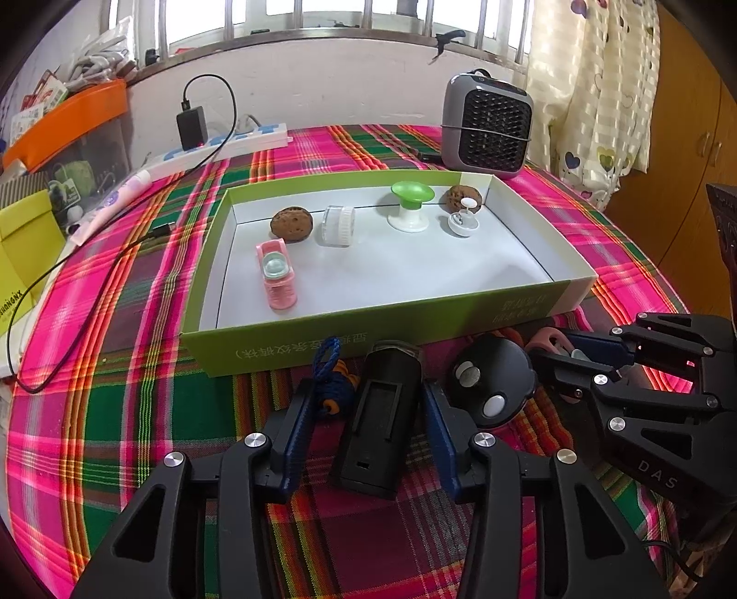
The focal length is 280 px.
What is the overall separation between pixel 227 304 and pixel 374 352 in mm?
96

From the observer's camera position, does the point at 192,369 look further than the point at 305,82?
No

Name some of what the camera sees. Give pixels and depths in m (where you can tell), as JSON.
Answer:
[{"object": "blue knit charm", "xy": [332, 387], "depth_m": 0.114}, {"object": "grey fan heater", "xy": [485, 129], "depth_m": 0.257}, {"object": "green-topped stand", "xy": [412, 202], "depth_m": 0.198}, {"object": "green box", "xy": [368, 322], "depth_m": 0.119}, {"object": "clear jar", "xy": [338, 226]}, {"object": "white power strip", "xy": [230, 143], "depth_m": 0.327}]

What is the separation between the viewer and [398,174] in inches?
8.51

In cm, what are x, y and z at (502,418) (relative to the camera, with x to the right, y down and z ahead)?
(5.4, 4.3, 10.0)

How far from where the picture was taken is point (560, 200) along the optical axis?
0.31 meters

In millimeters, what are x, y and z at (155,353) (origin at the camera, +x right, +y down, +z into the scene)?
(-128, 24, 134)

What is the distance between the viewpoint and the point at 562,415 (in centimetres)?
12.1

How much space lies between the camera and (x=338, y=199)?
8.67 inches

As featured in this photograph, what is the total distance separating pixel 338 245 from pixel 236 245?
8.0 centimetres

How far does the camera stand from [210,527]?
0.08m

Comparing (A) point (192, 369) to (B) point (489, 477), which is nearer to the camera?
(B) point (489, 477)

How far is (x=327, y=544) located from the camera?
8.4 cm

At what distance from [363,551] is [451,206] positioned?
0.25 m

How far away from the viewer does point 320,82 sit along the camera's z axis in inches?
16.78

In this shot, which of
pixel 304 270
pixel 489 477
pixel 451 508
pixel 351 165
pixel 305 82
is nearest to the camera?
pixel 489 477

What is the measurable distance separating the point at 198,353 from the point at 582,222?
40.6 cm

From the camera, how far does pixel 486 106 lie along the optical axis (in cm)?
23.5
